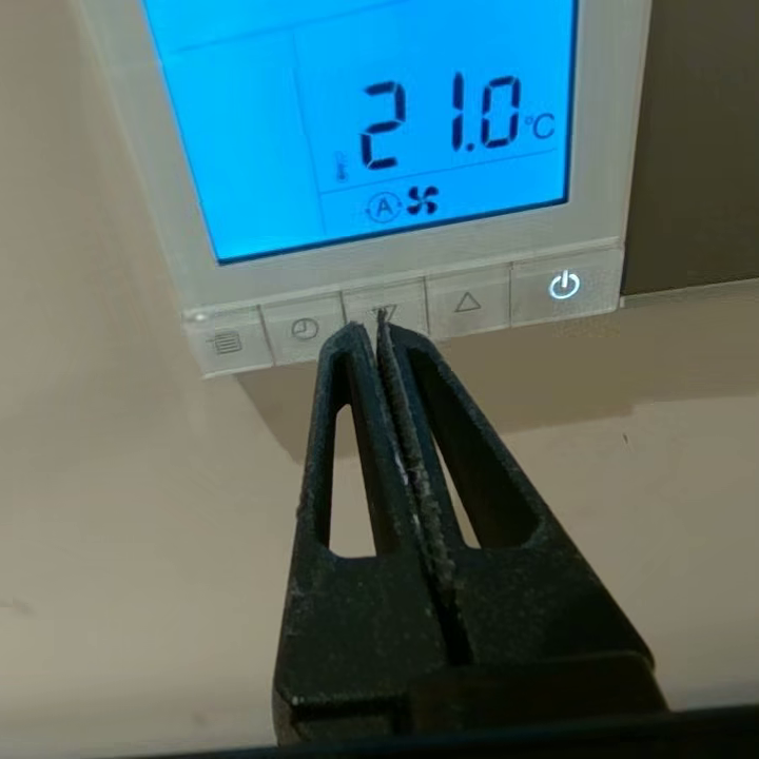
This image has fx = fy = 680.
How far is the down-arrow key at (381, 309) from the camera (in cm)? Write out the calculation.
Real size ≈ 1.6 cm
Endpoints: (345, 313), (424, 306)
Apparent size = √((424 - 345)² + (313 - 306)²) = 79 px
Distance = focal length · real size / apparent size = 680 · 1.6 / 79 = 13.8 cm
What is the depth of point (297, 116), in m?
0.113
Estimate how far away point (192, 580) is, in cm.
24.5
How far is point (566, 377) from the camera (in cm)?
18.2
